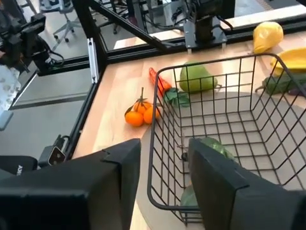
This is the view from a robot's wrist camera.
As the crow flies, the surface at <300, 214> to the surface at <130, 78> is 63.6 centimetres.
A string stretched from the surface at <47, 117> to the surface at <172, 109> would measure 167.2 centimetres.
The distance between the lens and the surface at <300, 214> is 3.8 centimetres.
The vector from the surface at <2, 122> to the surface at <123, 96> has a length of 47.6 centimetres.
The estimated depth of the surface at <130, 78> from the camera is 65.2 centimetres.
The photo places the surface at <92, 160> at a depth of 6.3 centimetres.
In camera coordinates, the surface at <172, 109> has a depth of 48.9 centimetres.
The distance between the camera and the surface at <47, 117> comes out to 182.8 centimetres.
